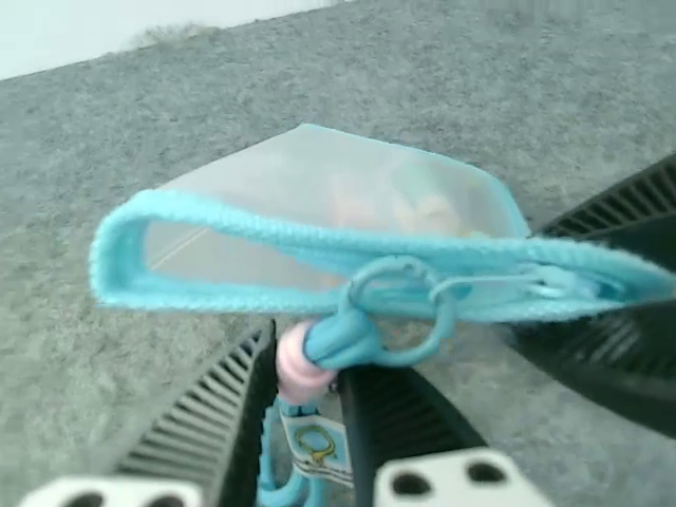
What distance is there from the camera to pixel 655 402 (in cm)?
9.9

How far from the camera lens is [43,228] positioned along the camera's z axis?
257mm

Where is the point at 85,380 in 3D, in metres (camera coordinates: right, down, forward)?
(-0.108, 0.052, 0.205)

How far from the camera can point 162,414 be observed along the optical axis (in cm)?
9.1

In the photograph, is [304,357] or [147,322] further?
[147,322]

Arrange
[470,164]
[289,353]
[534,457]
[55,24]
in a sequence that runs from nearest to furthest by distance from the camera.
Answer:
[289,353] → [534,457] → [470,164] → [55,24]

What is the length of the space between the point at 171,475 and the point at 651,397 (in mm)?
95

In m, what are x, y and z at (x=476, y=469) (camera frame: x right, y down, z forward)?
(0.022, 0.034, 0.076)

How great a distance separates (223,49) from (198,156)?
0.111 metres

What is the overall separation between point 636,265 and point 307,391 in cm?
8.6

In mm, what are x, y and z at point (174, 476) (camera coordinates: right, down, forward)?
(-26, 36, 78)

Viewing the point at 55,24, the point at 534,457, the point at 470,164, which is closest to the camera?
the point at 534,457

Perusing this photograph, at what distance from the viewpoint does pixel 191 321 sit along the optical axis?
0.706 ft

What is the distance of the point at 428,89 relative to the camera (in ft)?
0.933

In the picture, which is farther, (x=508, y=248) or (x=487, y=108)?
(x=487, y=108)

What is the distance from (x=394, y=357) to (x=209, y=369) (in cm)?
4.3

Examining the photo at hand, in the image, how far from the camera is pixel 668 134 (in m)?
0.251

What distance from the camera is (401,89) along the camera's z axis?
0.941 ft

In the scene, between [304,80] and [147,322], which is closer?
[147,322]

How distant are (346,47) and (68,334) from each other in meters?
0.242

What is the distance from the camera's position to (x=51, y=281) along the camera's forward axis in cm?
23.6

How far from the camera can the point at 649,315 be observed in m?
0.106

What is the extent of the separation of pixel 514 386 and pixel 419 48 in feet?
0.730
